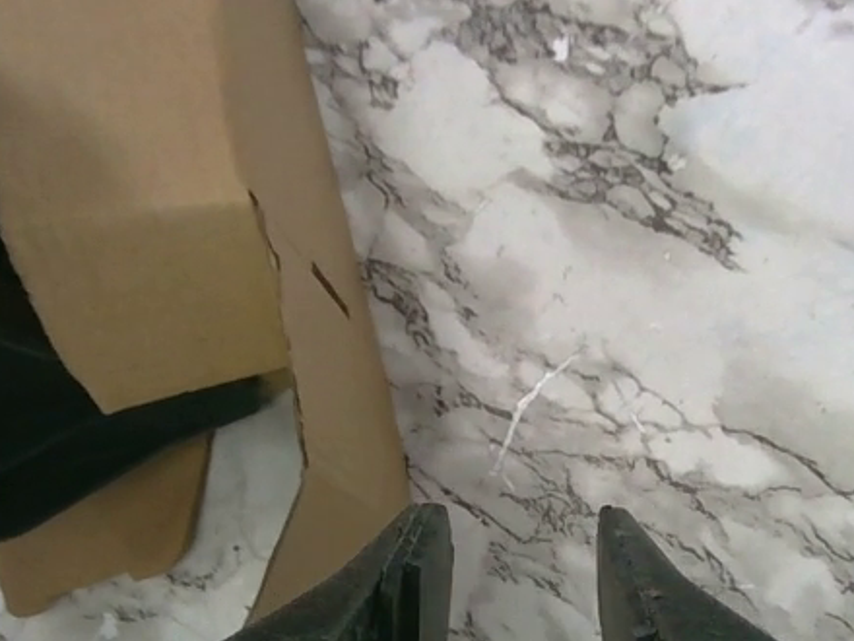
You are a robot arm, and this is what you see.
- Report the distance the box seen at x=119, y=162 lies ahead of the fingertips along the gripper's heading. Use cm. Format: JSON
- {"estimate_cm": 6.0}
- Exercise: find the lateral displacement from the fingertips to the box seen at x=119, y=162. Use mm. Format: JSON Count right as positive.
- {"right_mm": -78}
